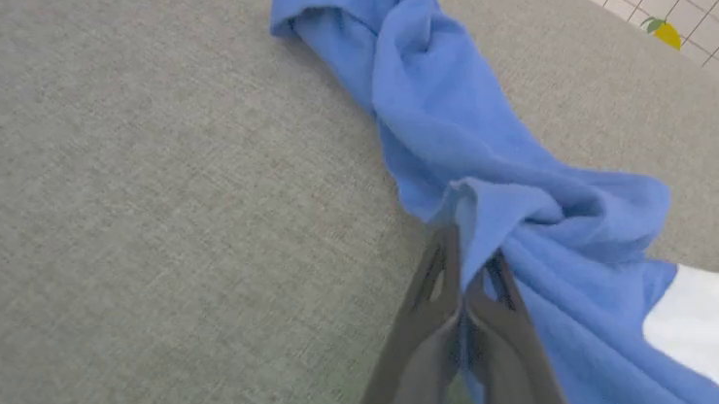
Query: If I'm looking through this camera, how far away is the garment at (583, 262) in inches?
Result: 5 inches
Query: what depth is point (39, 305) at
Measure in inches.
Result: 6 inches
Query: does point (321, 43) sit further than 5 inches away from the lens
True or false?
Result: true
